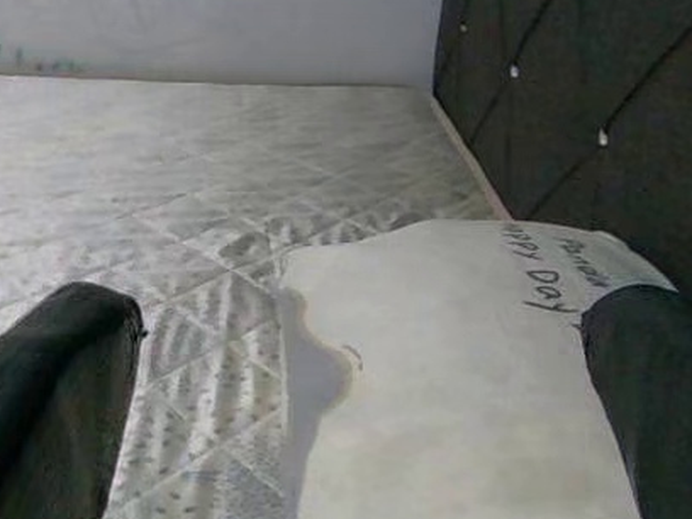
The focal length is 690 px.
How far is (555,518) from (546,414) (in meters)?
0.062

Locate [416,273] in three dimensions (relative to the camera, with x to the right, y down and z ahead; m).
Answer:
(0.052, 0.011, 0.518)

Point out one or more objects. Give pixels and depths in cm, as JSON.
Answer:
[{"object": "pillow", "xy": [465, 443], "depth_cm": 37.0}]

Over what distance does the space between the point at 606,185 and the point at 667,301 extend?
0.633 m

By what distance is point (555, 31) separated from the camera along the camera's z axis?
2.604 ft

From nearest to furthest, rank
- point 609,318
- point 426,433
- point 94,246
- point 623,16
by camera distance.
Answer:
point 609,318 → point 426,433 → point 623,16 → point 94,246

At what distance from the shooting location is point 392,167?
3.368 ft

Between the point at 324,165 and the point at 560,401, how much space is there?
690mm

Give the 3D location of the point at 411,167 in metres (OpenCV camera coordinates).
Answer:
(0.095, -0.136, 1.029)

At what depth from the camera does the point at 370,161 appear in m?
1.034

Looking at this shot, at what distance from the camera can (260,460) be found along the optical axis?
1.815 ft

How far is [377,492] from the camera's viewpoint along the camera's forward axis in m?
0.369

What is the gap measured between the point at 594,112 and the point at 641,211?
0.133 m

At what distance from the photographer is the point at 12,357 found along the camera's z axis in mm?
73

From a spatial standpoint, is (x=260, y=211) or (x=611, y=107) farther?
(x=260, y=211)

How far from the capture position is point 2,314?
0.675 meters

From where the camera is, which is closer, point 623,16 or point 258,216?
point 623,16

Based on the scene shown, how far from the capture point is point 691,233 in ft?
1.832
